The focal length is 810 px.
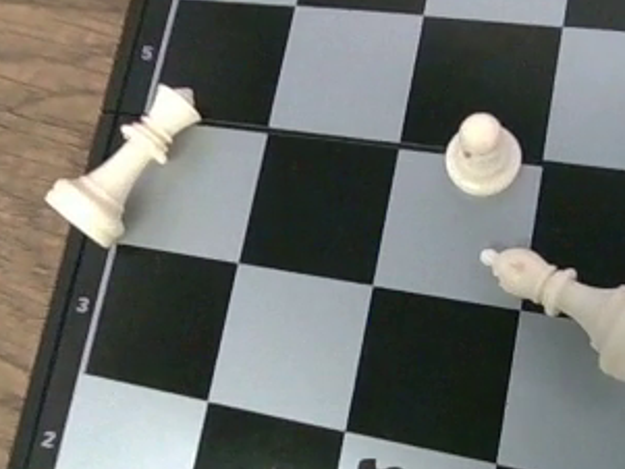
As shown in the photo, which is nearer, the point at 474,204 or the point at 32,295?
the point at 474,204

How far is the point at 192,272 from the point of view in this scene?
0.616ft

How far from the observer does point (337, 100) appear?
189 millimetres

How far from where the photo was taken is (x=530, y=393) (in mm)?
165

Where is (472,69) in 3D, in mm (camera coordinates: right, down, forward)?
(36, -37, 183)

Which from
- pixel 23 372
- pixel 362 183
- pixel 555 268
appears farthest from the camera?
pixel 23 372

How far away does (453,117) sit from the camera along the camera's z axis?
7.16 inches

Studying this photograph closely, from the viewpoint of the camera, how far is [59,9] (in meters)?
0.233

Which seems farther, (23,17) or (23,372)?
(23,17)

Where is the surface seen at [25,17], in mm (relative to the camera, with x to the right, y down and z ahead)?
(-84, -64, 235)

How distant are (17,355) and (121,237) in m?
0.047

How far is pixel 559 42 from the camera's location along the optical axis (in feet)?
0.591

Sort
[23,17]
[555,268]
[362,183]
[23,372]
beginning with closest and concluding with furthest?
1. [555,268]
2. [362,183]
3. [23,372]
4. [23,17]

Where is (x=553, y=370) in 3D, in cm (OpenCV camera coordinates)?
(4.9, 2.8, 16.5)

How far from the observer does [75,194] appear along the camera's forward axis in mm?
180

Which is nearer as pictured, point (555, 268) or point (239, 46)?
point (555, 268)

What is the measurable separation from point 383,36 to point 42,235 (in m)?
0.104

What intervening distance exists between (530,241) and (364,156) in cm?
4.1

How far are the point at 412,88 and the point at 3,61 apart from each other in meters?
0.123

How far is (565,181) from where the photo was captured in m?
0.173

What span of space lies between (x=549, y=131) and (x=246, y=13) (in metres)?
0.079

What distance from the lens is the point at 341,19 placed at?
194 mm

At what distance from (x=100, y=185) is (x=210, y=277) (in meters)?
0.032
